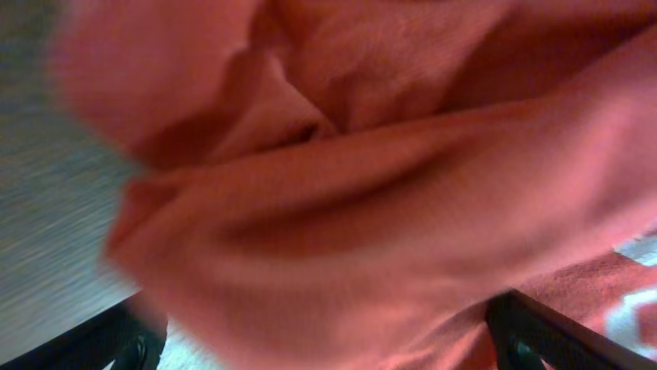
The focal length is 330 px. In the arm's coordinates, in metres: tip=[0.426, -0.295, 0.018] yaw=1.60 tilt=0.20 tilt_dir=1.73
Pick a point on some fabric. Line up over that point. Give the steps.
Fabric: at (395, 148)
Spot straight below the gripper: (326, 303)
Error right in the image ≈ 0.014 m
Error up in the image ≈ 0.047 m
Image right, in the arm's axes = (cos(yaw), sin(yaw)) = (cos(1.60), sin(1.60)) = (-0.029, 1.000)
Image up, in the arm's axes = (-sin(yaw), cos(yaw)) = (-1.000, -0.029)
Move = error right · image right + error up · image up = 0.014 · (-0.029, 1.000) + 0.047 · (-1.000, -0.029) = (-0.047, 0.013) m
Target = tip + move = (0.426, -0.295) + (-0.047, 0.013) = (0.379, -0.282) m
Length of the move = √((-0.047)² + 0.013²) = 0.049 m
Lined up already (within 0.02 m)? 0.049 ≥ 0.02, so no
